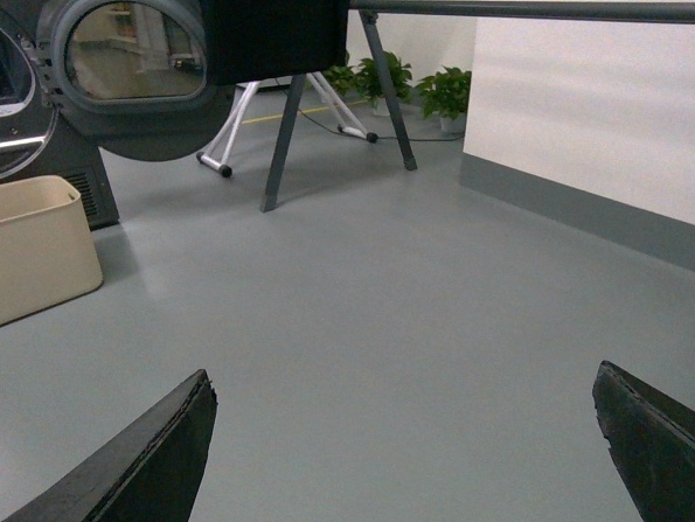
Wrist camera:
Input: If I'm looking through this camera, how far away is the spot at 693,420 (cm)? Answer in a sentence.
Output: The estimated depth of the spot at 693,420 from the camera is 7.5 centimetres.
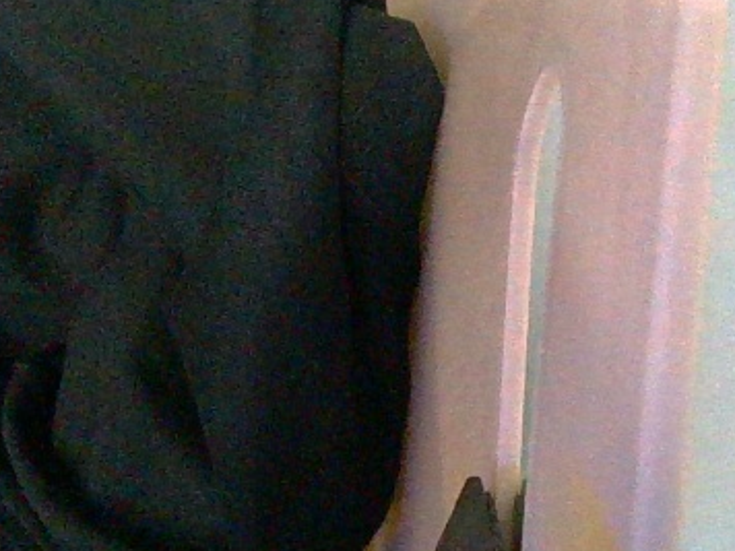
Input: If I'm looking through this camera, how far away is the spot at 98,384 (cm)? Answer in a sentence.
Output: The estimated depth of the spot at 98,384 from the camera is 18.4 centimetres.
